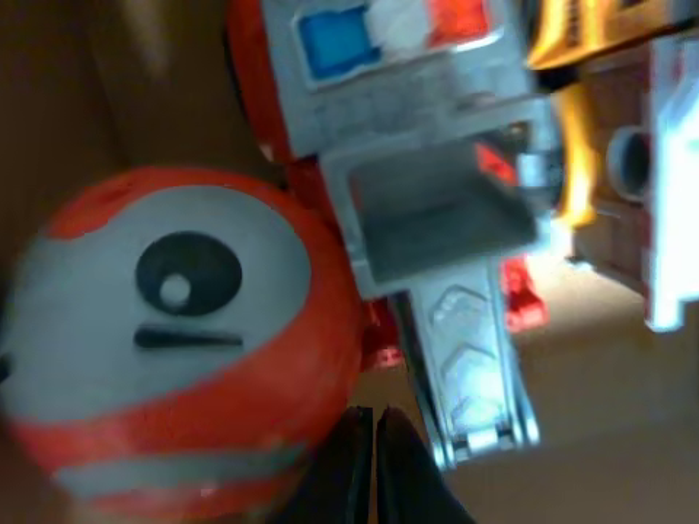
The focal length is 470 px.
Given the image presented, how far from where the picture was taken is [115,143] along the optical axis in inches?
5.41

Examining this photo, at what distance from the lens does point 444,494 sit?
2.38 inches

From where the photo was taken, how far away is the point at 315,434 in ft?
0.248

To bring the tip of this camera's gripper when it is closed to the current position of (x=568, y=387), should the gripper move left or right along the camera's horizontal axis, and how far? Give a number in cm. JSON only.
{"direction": "right", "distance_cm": 7.7}

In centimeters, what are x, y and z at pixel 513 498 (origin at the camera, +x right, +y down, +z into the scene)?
(6.2, 8.9, 17.4)

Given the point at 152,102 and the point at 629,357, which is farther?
the point at 629,357

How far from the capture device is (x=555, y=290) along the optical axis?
0.519 feet

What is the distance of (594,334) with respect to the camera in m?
0.163

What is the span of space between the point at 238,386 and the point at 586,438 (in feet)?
0.504

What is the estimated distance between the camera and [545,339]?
0.533 feet

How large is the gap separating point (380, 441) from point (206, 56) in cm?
11.4

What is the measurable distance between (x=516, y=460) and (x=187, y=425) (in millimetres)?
141

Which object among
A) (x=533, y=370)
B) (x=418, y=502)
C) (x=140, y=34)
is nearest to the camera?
(x=418, y=502)

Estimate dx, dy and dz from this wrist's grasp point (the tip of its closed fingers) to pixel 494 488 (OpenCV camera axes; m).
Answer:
(0.052, 0.051, 0.079)

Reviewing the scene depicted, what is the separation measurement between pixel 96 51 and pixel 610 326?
18.5 centimetres

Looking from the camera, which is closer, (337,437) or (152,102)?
(337,437)

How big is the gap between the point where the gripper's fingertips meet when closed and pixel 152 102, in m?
0.108

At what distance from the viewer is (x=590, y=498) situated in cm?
17.3

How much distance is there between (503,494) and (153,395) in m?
0.150

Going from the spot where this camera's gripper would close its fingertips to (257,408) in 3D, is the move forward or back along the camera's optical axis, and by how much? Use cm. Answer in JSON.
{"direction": "back", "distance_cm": 2.3}

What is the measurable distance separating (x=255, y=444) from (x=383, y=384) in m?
0.094

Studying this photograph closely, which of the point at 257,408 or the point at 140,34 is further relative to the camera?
the point at 140,34

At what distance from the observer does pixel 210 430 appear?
0.071 meters

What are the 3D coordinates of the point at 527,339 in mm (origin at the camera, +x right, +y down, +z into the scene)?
(62, 27, 162)

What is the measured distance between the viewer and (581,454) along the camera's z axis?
0.174 m

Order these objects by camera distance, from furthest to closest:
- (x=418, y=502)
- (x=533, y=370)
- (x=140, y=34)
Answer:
1. (x=533, y=370)
2. (x=140, y=34)
3. (x=418, y=502)

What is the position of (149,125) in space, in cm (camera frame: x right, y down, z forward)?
(-5.8, -4.0, 13.9)
